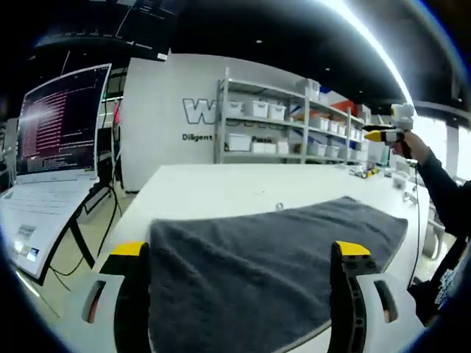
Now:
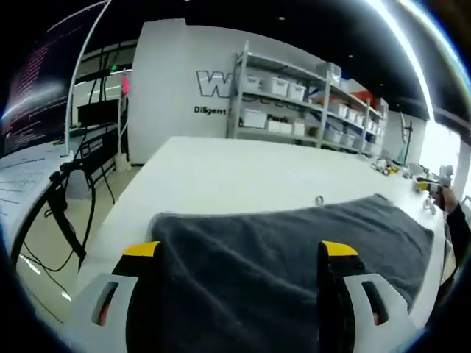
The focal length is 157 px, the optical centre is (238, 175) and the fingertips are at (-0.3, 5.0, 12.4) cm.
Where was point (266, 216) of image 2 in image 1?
[230, 219]
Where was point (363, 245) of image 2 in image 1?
[313, 236]
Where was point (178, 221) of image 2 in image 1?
[168, 225]
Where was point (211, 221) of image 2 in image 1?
[193, 224]
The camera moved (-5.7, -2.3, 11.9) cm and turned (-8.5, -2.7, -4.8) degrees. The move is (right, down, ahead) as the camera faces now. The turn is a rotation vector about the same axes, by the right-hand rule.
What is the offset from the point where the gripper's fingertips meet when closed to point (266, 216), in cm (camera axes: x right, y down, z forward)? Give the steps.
Same point in image 1: (230, 219)
Lens distortion: small
Corrected for the turn = (230, 219) rotated by (8.5, 2.7, 4.8) degrees = (235, 194)
Disparity in x = 235 - 266 = -31 px
Pixels from centre = 235 - 238 = -3 px
Depth = (focal length * move right - pixels from centre * move ahead) / disparity = (157 * (-5.7) - (-3) * 11.9) / (-31) = (-894.9 - (-35.7)) / (-31) = -859.2 / (-31) = 27.7 cm
Right of the camera ~ 5.1 cm
Down from the camera ~ 7.5 cm
From the fingertips = (right, down, depth) - fingertips = (5.1, 7.5, 27.7) - (-0.3, 5.0, 12.4) = (5.4, 2.5, 15.3) cm
If I closed now, would that point be between the fingertips? no
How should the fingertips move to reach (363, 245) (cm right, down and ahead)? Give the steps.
Same point in image 1: (313, 236)
Lens distortion: too large to triangulate
Depth by eye ~ 19.8 cm
Right of the camera ~ 23.4 cm
Down from the camera ~ 13.0 cm
From the fingertips = (right, down, depth) - fingertips = (23.4, 13.0, 19.8) - (-0.3, 5.0, 12.4) = (23.7, 8.0, 7.4) cm
If I closed now, would that point be between the fingertips? no
